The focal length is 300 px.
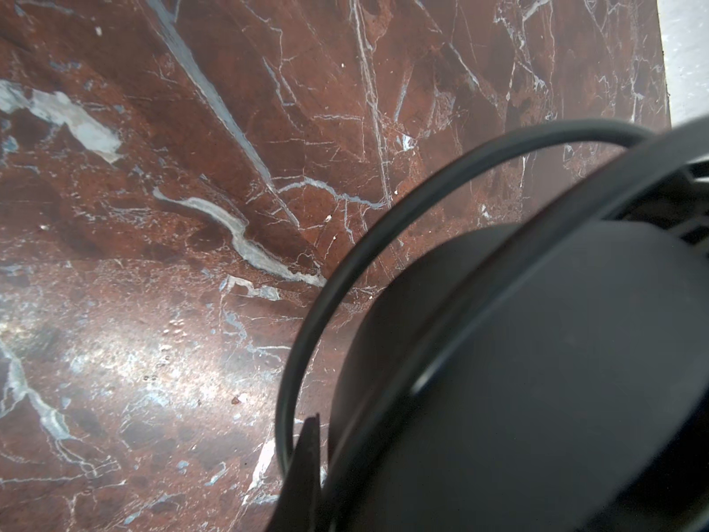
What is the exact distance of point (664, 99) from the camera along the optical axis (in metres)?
0.467

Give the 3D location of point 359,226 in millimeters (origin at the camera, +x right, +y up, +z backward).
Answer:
(2, 26, -208)

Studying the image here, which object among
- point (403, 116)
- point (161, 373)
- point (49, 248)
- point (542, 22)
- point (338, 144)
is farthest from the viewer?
point (542, 22)

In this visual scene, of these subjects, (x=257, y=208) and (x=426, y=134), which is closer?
(x=257, y=208)

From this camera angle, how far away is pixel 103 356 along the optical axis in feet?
0.450

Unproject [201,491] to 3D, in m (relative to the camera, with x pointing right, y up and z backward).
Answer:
(-0.097, -0.134, -0.182)

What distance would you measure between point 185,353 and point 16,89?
0.127 meters

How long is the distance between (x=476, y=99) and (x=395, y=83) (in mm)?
86

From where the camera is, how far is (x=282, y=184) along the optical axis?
171 millimetres

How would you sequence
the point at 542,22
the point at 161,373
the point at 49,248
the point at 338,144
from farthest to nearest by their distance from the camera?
the point at 542,22 → the point at 338,144 → the point at 161,373 → the point at 49,248

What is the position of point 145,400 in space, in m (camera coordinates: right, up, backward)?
(-0.113, -0.068, -0.152)

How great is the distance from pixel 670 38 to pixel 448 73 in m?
0.457

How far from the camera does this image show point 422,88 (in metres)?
0.215

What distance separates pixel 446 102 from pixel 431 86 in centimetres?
1.9

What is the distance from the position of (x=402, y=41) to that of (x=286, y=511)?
9.15 inches

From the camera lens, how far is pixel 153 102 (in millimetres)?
128

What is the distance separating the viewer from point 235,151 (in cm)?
15.2

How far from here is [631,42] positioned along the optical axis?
14.77 inches

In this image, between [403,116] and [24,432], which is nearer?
[24,432]

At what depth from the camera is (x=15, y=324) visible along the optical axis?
0.381ft

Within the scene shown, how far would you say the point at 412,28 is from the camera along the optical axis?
19.9 centimetres

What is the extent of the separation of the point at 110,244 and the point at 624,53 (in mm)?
536
